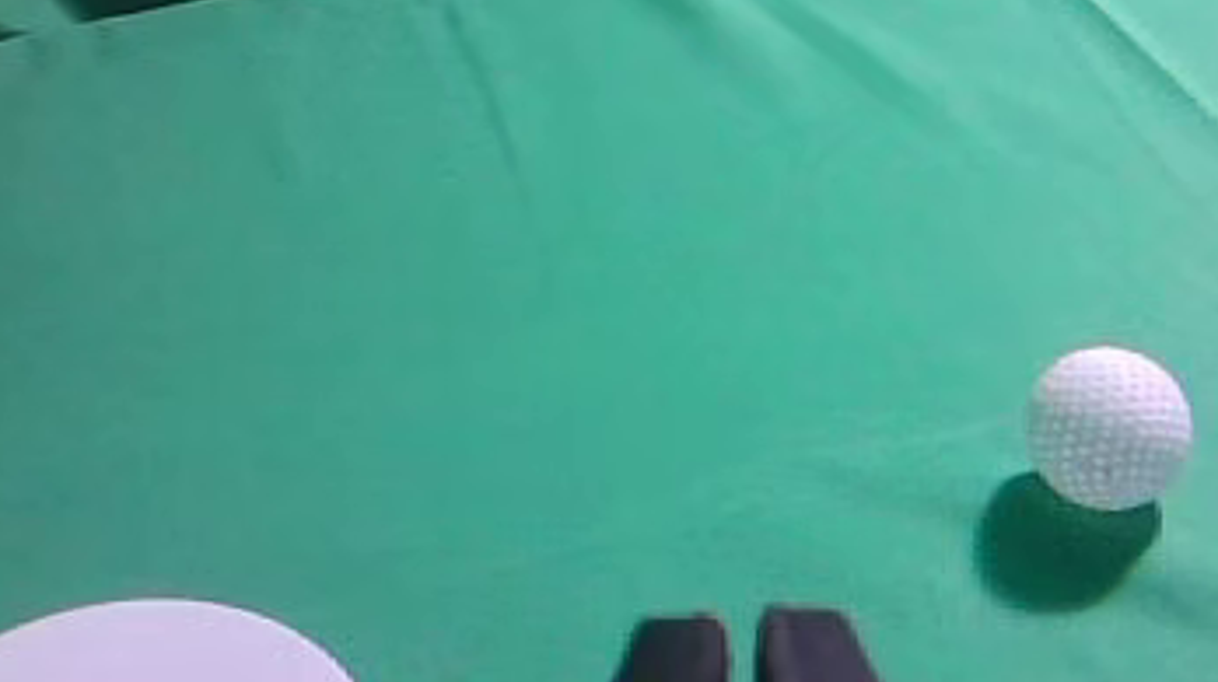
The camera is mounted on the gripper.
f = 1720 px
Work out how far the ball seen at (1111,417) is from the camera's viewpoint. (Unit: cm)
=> 41.1 centimeters.
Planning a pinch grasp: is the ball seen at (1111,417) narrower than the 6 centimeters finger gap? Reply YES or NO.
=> YES.
